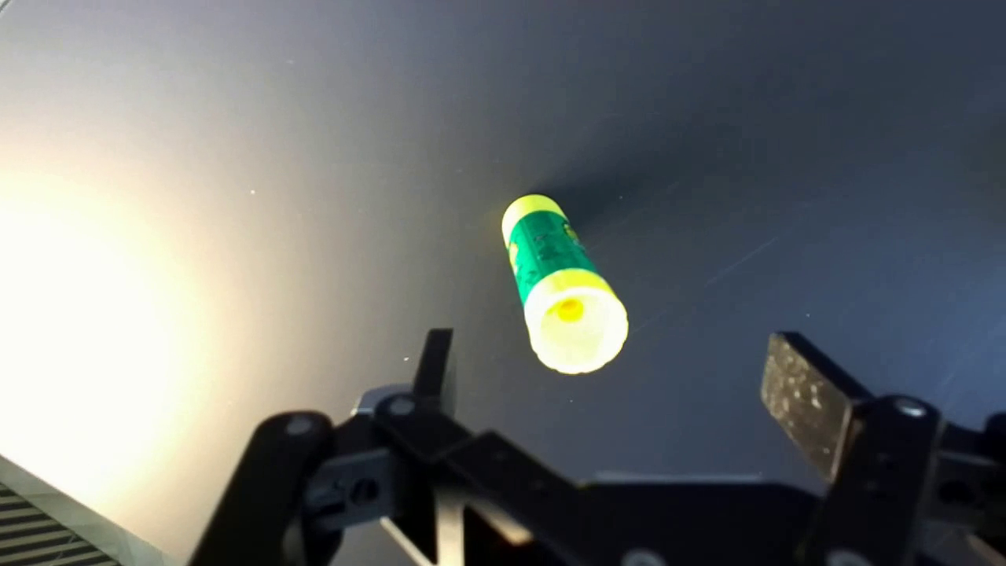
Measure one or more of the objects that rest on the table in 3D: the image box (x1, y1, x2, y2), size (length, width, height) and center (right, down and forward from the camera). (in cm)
green yellow glue stick: [501, 195, 628, 374], [3.1, 3.0, 11.6], [1.9, -0.9, 23.4] cm

